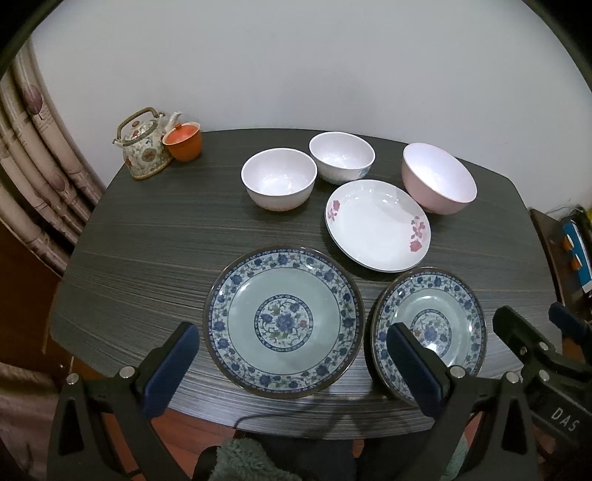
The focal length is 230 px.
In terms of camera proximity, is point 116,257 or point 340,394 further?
point 116,257

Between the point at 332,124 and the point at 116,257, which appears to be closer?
the point at 116,257

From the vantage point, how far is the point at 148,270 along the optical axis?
309 mm

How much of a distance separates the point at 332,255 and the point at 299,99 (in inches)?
13.97

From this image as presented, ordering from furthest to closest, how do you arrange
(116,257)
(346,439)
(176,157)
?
(176,157) > (116,257) > (346,439)

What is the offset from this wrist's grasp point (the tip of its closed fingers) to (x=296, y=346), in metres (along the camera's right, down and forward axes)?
(0.007, 0.074, 0.123)

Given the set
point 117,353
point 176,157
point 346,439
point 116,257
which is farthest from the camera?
point 176,157

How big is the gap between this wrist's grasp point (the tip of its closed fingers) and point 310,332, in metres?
0.14

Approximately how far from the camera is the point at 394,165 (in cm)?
41.3

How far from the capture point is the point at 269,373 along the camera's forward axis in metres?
0.23

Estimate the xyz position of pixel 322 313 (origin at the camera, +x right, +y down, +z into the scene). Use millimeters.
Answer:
(39, 73, 272)

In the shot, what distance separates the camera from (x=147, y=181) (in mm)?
415

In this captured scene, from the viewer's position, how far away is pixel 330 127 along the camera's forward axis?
0.46 m

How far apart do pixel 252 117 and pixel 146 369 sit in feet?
1.77

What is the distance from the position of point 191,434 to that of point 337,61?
1.32m

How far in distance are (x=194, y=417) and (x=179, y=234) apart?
0.900ft

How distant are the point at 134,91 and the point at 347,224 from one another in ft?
2.02

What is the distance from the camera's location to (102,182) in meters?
0.65

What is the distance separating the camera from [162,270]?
1.012 feet

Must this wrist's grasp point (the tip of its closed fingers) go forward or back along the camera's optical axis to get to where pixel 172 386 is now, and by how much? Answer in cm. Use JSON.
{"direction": "back", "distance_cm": 5.9}

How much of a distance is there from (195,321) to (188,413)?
0.13 meters

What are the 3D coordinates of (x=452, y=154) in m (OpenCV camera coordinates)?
(0.424, -0.260, 0.446)

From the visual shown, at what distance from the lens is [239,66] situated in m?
0.35

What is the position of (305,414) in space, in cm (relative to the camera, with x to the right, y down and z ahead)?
(1.7, 18.5, 21.6)

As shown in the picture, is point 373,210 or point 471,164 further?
point 471,164

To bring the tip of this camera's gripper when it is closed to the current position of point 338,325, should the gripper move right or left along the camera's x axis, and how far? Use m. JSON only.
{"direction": "right", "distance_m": 0.057}

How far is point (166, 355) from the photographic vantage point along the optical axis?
73mm
